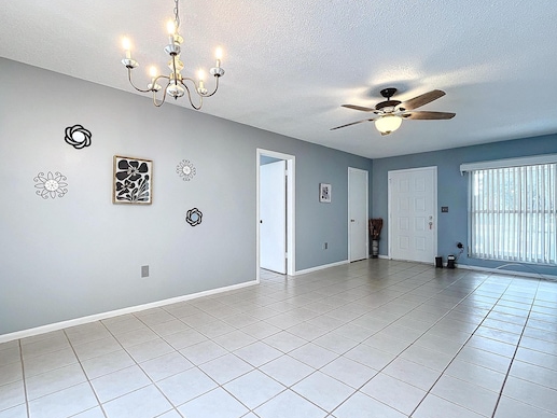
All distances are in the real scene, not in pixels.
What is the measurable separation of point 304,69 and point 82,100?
2335 mm

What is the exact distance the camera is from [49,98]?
8.55 ft

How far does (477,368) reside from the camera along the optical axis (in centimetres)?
213

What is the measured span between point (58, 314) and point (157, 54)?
8.83 ft

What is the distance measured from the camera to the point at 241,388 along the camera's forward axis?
1817 mm

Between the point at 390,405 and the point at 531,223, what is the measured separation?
5177 millimetres

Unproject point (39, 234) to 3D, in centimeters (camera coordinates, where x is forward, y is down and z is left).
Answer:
(255, 25, 232)

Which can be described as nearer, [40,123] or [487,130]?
[40,123]

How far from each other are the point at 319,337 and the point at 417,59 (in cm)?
267

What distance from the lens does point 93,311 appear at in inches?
113

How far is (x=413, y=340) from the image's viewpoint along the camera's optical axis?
8.34 ft

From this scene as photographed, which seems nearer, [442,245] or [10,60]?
[10,60]

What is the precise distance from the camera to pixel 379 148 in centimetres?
588

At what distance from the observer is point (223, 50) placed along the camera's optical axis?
2287 millimetres

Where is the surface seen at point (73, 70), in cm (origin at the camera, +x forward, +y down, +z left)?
(262, -137, 204)

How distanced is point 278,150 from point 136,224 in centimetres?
267

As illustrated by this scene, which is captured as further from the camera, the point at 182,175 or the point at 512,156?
the point at 512,156

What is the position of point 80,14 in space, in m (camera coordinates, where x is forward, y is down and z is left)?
(1.87, -1.37, 1.40)

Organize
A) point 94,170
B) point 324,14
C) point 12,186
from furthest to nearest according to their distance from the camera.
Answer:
point 94,170
point 12,186
point 324,14

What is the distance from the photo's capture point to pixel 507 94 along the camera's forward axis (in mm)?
3244

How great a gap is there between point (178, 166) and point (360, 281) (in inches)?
134

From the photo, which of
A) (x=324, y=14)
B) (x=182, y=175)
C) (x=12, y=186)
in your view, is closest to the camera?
(x=324, y=14)

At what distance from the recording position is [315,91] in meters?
3.13
